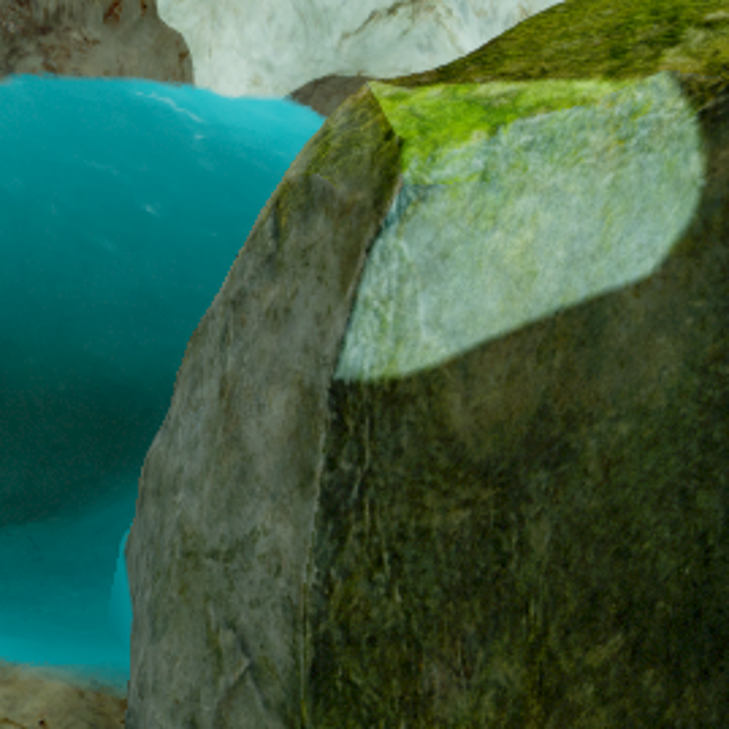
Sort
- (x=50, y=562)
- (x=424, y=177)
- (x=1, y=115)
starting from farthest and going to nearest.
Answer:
(x=1, y=115)
(x=50, y=562)
(x=424, y=177)

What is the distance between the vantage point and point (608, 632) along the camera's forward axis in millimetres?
4219

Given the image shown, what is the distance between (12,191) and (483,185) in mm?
13981

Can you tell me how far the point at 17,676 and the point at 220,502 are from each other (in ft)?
10.3

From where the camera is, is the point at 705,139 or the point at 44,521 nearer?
the point at 705,139

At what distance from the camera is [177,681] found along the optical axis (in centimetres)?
494

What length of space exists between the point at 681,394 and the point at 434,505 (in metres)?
1.17

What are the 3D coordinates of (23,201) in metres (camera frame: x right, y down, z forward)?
(-6.56, -3.12, 15.87)

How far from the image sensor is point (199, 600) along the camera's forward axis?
16.1ft

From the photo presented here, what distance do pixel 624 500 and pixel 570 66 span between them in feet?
6.64

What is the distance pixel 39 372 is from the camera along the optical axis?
51.6 feet

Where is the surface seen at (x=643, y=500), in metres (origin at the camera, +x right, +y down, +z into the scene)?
(1.21, 0.63, 4.22)

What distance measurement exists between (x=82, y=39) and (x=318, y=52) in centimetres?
514

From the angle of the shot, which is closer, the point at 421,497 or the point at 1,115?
the point at 421,497

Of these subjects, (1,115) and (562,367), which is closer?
(562,367)

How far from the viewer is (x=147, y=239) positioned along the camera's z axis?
55.4 ft

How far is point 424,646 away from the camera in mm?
4131

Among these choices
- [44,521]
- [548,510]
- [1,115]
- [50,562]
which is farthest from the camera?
[1,115]

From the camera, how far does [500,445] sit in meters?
4.12

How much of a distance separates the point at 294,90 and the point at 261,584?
16205 millimetres

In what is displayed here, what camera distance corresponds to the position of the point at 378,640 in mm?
4140

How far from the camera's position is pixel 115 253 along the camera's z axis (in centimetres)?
1658

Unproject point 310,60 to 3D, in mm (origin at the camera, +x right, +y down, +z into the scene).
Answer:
(-1339, -6544, 19448)
